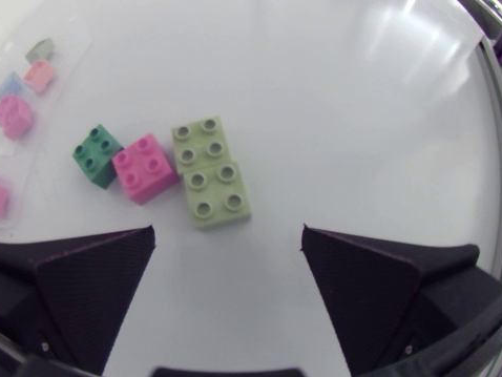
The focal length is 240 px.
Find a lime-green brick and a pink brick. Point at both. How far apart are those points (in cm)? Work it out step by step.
Lime-green brick: pixel (199, 137), depth ≈ 13.7 cm
Pink brick: pixel (147, 174), depth ≈ 13.2 cm
Difference across the image ≈ 3.7 cm
Depth difference = 13.7 - 13.2 = 0.5 cm
Total distance = sqrt(difference across the image^2 + depth difference^2) = sqrt(3.7^2 + 0.5^2) = 3.7 cm
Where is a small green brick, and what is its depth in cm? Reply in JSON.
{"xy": [98, 148], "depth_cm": 14.1}
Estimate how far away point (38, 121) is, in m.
0.184
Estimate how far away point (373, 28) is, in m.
0.192
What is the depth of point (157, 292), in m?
0.126
